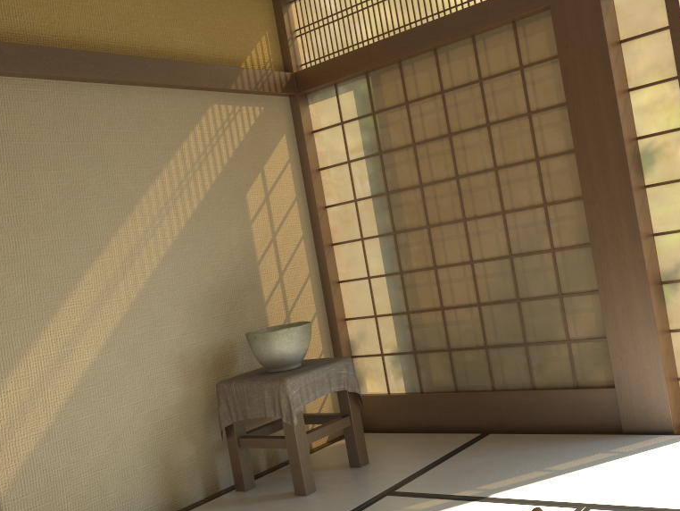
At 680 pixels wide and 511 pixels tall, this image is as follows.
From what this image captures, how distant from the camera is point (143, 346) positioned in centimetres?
409

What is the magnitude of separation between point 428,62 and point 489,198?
0.88m

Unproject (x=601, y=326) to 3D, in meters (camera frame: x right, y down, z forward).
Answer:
(1.37, 0.37, 4.11)

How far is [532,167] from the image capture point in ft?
14.0

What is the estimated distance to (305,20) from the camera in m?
5.15

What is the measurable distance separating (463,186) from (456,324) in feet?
2.69

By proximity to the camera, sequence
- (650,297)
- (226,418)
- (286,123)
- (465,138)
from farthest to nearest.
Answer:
(286,123), (465,138), (226,418), (650,297)

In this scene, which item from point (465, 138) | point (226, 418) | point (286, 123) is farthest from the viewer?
point (286, 123)

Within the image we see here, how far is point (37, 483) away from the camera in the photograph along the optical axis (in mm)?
3581

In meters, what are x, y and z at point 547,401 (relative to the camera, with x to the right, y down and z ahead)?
(1.14, 0.80, 4.30)

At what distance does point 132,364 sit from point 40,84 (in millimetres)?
1430

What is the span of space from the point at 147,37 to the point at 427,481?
2.78 metres

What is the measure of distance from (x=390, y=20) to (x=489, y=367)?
2.14 m

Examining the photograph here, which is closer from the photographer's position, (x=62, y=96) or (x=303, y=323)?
(x=62, y=96)

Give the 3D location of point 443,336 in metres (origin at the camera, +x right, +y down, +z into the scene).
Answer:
(0.62, 0.49, 4.74)

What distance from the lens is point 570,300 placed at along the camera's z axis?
4.20 m

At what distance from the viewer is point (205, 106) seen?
4.63 meters

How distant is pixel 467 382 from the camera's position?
4.67 m

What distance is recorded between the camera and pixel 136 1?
435 centimetres

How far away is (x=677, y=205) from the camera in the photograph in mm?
3903

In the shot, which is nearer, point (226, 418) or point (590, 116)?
point (590, 116)

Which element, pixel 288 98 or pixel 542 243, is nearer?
pixel 542 243

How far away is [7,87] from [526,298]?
2.84 m
